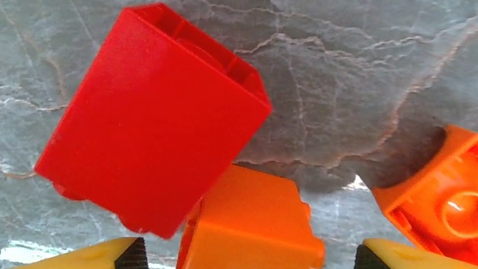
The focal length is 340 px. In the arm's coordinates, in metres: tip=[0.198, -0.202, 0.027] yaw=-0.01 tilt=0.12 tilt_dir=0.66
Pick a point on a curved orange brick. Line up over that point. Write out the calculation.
Curved orange brick: pixel (246, 252)
Going straight down, the gripper lands at: (250, 253)
Gap right in the image ≈ -0.001 m
Gap up in the image ≈ 0.013 m
Image right, in the arm's axes = (cos(yaw), sin(yaw)) = (cos(-0.01), sin(-0.01)) = (1.000, -0.010)
Image up, in the arm's axes = (-sin(yaw), cos(yaw)) = (0.010, 1.000)
Move = gap right * image right + gap up * image up = -0.001 * (1.000, -0.010) + 0.013 * (0.010, 1.000) = (-0.001, 0.013) m
New position = tip + move = (0.198, -0.202) + (-0.001, 0.013) = (0.197, -0.189) m
Distance to move = sqrt((-0.001)^2 + 0.013^2) = 0.013 m
Lined up before moving (within 0.02 m)? 0.013 < 0.02, so yes
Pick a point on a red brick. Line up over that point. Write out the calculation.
Red brick: pixel (151, 115)
Going straight down, the gripper lands at: (250, 253)
Gap right in the image ≈ -0.018 m
Gap up in the image ≈ 0.046 m
Image right, in the arm's axes = (cos(yaw), sin(yaw)) = (cos(-0.01), sin(-0.01)) = (1.000, -0.010)
Image up, in the arm's axes = (-sin(yaw), cos(yaw)) = (0.010, 1.000)
Move = gap right * image right + gap up * image up = -0.018 * (1.000, -0.010) + 0.046 * (0.010, 1.000) = (-0.018, 0.046) m
New position = tip + move = (0.198, -0.202) + (-0.018, 0.046) = (0.180, -0.156) m
Distance to move = sqrt((-0.018)^2 + 0.046^2) = 0.049 m
Lined up before moving (within 0.02 m)? 0.049 >= 0.02, so no
